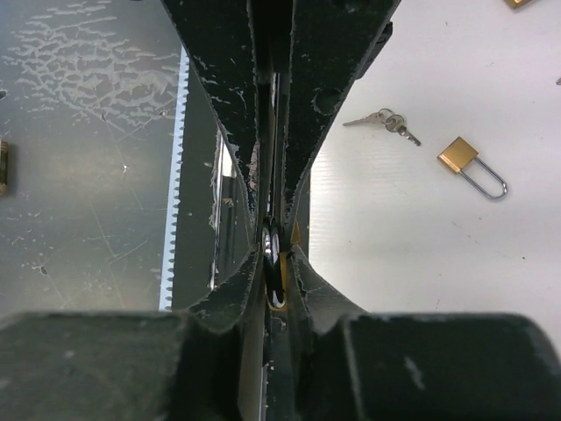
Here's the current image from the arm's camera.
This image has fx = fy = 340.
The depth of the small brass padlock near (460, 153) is 34.1 cm.
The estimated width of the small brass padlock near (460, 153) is 2.5 cm.
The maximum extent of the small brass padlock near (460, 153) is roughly 7.3 cm.
